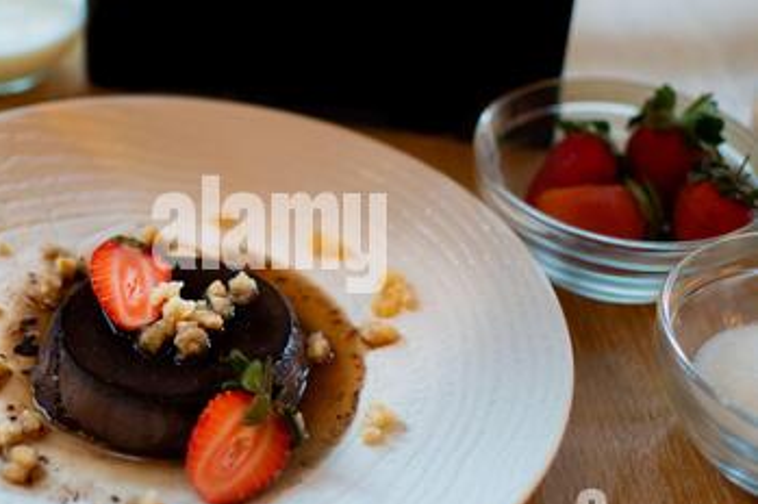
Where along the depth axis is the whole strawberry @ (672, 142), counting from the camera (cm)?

64.0

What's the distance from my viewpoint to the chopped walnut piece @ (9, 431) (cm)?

55.0

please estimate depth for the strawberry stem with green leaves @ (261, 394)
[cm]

53.7

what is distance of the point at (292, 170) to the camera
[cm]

64.6

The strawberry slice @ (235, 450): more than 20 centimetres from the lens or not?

Yes

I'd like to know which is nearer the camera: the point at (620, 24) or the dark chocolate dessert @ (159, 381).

dark chocolate dessert @ (159, 381)

